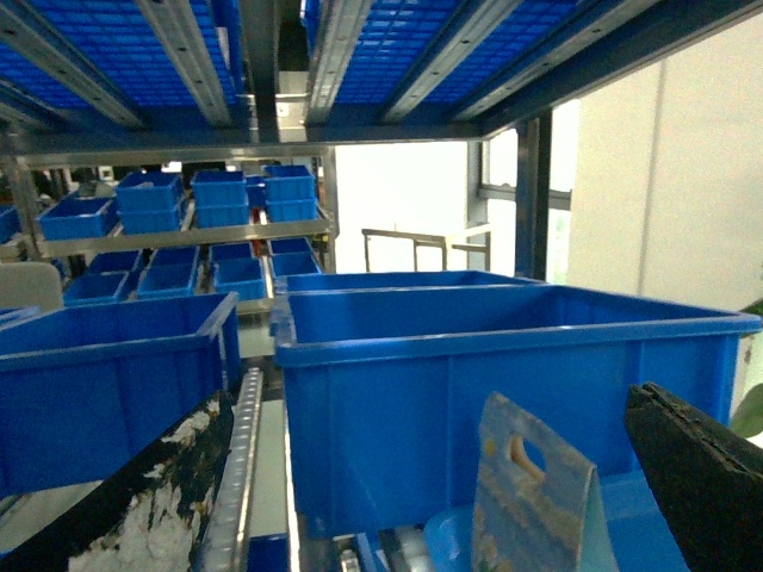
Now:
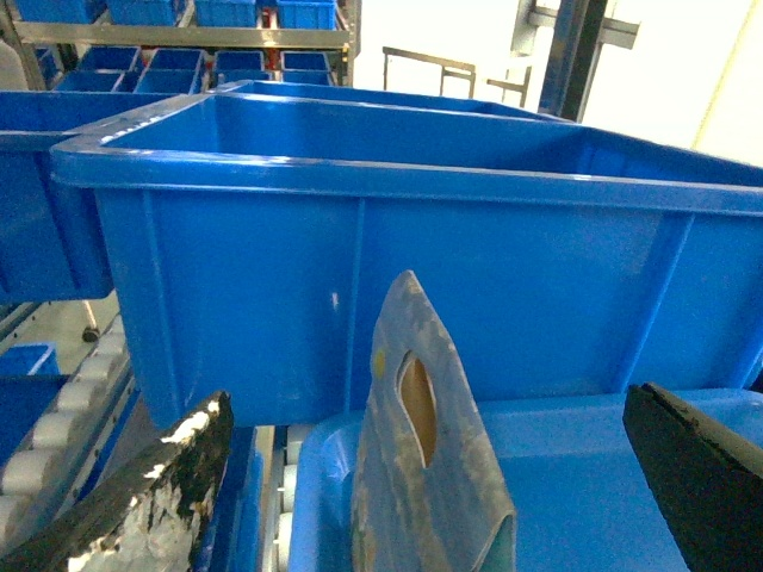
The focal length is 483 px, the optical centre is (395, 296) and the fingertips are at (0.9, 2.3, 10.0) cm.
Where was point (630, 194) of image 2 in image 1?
[602, 333]
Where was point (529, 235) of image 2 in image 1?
[546, 368]
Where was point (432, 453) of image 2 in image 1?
[543, 473]
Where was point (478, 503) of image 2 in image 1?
[578, 472]
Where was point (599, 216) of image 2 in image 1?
[586, 349]
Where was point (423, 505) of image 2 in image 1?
[545, 502]
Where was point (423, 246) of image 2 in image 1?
[484, 383]
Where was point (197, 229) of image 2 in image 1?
[355, 387]
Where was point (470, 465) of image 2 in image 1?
[569, 461]
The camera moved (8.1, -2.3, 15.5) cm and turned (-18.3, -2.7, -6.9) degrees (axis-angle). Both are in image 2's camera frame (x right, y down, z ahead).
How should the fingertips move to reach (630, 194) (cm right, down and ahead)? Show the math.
Match in image 1: (602, 333)
Lens distortion: small, but the shift is too small to rely on once the turn is undone
Estimated depth ≈ 26.7 cm
Right of the camera = (x - centre x) * depth / focal length = (630 - 395) * 26.7 / 483 = 13.0 cm
Down from the camera = (y - centre y) * depth / focal length = (194 - 296) * 26.7 / 483 = -5.6 cm
From the fingertips = (right, down, depth) - fingertips = (13.0, -5.6, 26.7) - (0.9, 2.3, 10.0) = (12.1, -7.9, 16.7) cm
Between the fingers? no
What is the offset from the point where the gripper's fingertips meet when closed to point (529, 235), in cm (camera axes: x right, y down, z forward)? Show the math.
Match in image 1: (546, 368)
Lens distortion: small
Without the rotation = (546, 368) rotated by (18.3, 2.7, 6.9) degrees = (571, 232)
Parallax in x = 571 - 529 = 42 px
Pixels from centre = 571 - 395 = 176 px
Depth = (focal length * move right - pixels from centre * move ahead) / parallax = (483 * 8.1 - 176 * 15.5) / 42 = (3912.3 - 2728) / 42 = 1184.3 / 42 = 28.2 cm
Right of the camera = (x - centre x) * depth / focal length = (529 - 395) * 28.2 / 483 = 7.8 cm
Down from the camera = (y - centre y) * depth / focal length = (235 - 296) * 28.2 / 483 = -3.6 cm
From the fingertips = (right, down, depth) - fingertips = (7.8, -3.6, 28.2) - (0.9, 2.3, 10.0) = (6.9, -5.9, 18.2) cm
Between the fingers? no
